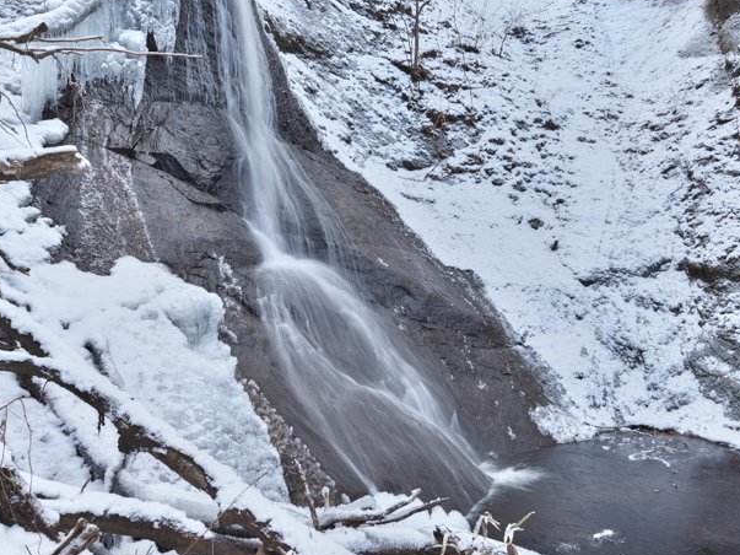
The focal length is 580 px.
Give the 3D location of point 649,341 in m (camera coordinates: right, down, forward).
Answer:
(3.99, 0.92, 7.68)

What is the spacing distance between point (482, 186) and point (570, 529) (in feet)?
22.1

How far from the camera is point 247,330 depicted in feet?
16.2

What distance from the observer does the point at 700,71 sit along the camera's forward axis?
413 inches

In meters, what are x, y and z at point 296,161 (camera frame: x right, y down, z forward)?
(-0.89, -1.49, 7.65)

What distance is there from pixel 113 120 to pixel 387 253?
3207 mm

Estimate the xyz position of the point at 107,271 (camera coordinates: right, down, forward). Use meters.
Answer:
(-1.95, -0.04, 4.79)

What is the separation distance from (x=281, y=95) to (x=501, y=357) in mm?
4681

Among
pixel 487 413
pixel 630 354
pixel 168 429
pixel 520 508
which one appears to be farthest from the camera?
pixel 630 354

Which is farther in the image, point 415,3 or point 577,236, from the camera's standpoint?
point 415,3

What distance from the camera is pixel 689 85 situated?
10.5 metres

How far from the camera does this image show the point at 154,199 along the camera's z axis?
5.71 metres

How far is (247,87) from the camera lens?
7.62 metres

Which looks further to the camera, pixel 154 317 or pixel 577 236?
pixel 577 236

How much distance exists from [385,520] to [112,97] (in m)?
5.44

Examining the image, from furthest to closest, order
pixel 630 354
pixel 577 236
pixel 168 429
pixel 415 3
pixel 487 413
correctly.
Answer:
1. pixel 415 3
2. pixel 577 236
3. pixel 630 354
4. pixel 487 413
5. pixel 168 429

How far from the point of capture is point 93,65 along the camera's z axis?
6.37 m

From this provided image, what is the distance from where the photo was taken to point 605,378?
750 centimetres

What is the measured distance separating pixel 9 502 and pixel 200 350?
2.45 m

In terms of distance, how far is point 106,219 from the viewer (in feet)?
17.2

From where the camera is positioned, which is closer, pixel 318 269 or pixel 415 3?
pixel 318 269

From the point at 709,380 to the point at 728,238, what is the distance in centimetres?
233

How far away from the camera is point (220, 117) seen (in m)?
6.97
